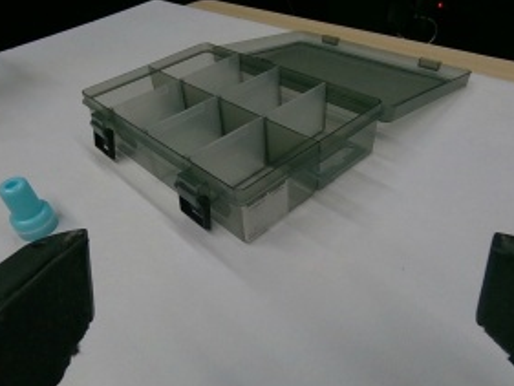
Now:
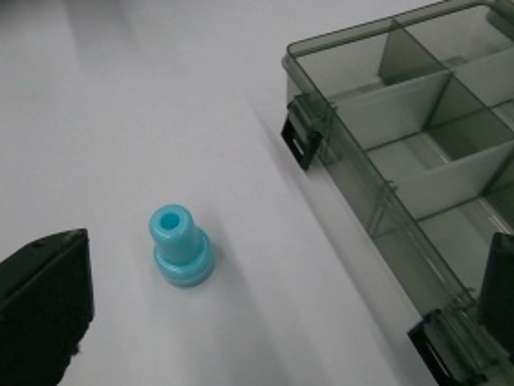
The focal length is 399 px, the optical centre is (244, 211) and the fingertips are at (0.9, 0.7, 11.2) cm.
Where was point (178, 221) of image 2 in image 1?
[18, 186]
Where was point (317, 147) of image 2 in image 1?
[113, 139]
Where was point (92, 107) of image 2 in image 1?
out of view
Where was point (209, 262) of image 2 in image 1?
[51, 216]
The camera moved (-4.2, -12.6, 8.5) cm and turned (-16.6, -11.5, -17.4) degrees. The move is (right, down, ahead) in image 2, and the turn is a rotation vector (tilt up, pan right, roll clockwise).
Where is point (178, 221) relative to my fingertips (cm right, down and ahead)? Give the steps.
Match in image 1: (18, 186)
Lens distortion: small
With the camera's turn undone = (18, 186) rotated by (16.6, 11.5, 17.4) degrees = (134, 17)
Shift in y = 17 - 221 = -204 px
Pixels from centre = 17 - 211 = -194 px
Depth = (focal length * move down - pixels from centre * move ahead) / shift = (399 * (-12.6) - (-194) * 8.5) / (-204) = (-5027.4 - (-1649)) / (-204) = -3378.4 / (-204) = 16.6 cm
Right of the camera = (x - centre x) * depth / focal length = (178 - 244) * 16.6 / 399 = -2.7 cm
Down from the camera = (y - centre y) * depth / focal length = (221 - 211) * 16.6 / 399 = 0.4 cm
From the fingertips = (right, down, depth) - fingertips = (-2.7, 0.4, 16.6) - (0.9, 0.7, 11.2) = (-3.6, -0.3, 5.4) cm
Would closing now pinch that exact spot? no
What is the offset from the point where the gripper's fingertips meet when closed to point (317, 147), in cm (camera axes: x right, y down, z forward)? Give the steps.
Match in image 1: (113, 139)
Lens distortion: small
With the camera's turn undone = (113, 139) rotated by (16.6, 11.5, 17.4) degrees = (234, -11)
Shift in y = -11 - 147 = -158 px
Pixels from centre = -11 - 211 = -222 px
Depth = (focal length * move down - pixels from centre * move ahead) / shift = (399 * (-12.6) - (-222) * 8.5) / (-158) = (-5027.4 - (-1887)) / (-158) = -3140.4 / (-158) = 19.9 cm
Right of the camera = (x - centre x) * depth / focal length = (317 - 244) * 19.9 / 399 = 3.6 cm
Down from the camera = (y - centre y) * depth / focal length = (147 - 211) * 19.9 / 399 = -3.2 cm
From the fingertips = (right, down, depth) - fingertips = (3.6, -3.2, 19.9) - (0.9, 0.7, 11.2) = (2.7, -3.9, 8.7) cm
Would closing now pinch that exact spot? no
